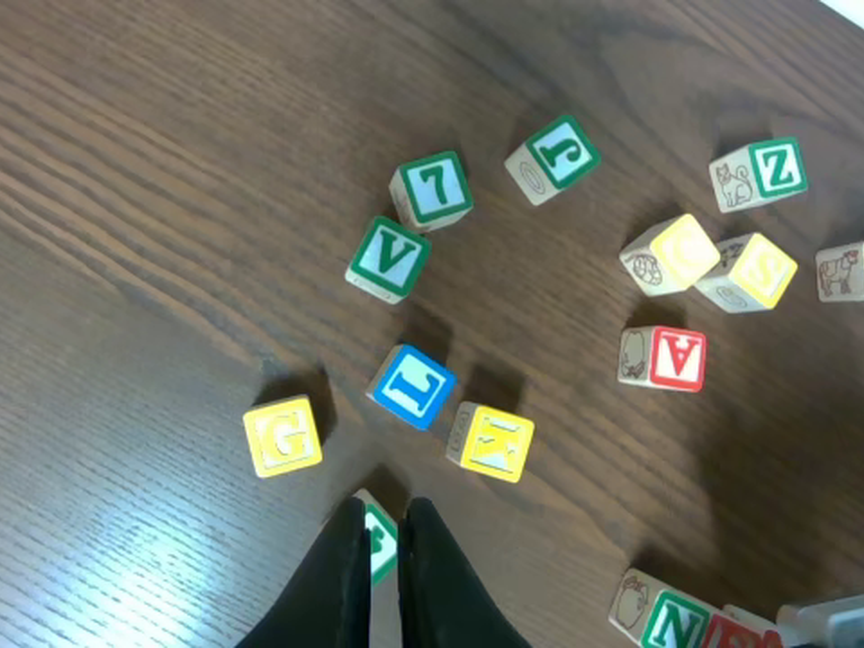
Q: Does nudging the yellow block seen at [764, 269] on its left side, as the camera sees it, move it farther or closer, relative to the blue block seen at [413, 389]?
A: farther
Q: Which side of the blue block seen at [413, 389] needs a block so the yellow cube seen at [279, 422] can't slide sideways into it, right or left, from the camera's view?
A: left
Q: If a robot that mixes up left and right were told to grab the one on the right in this view, which of the yellow block seen at [764, 269] or the yellow cube seen at [279, 422] would it grab?
A: the yellow cube
Q: If you index the photo as a matrix with rows counted from the top, does the yellow cube seen at [279, 422] sit in a later row than the yellow block seen at [764, 269]?
A: yes
